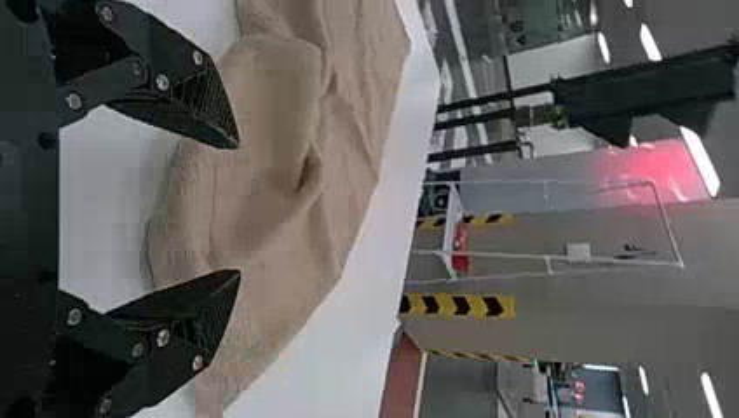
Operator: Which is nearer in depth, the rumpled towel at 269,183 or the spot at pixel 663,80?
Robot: rumpled towel at 269,183
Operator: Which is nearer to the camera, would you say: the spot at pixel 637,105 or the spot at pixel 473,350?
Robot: spot at pixel 637,105
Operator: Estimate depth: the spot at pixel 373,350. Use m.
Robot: 0.56
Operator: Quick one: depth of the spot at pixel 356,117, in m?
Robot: 0.53
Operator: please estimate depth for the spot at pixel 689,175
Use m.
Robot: 2.25
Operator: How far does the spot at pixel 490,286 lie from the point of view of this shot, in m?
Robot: 2.27
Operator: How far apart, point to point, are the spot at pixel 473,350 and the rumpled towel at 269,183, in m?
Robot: 2.70
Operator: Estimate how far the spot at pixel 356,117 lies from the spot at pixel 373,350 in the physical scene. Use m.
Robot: 0.34
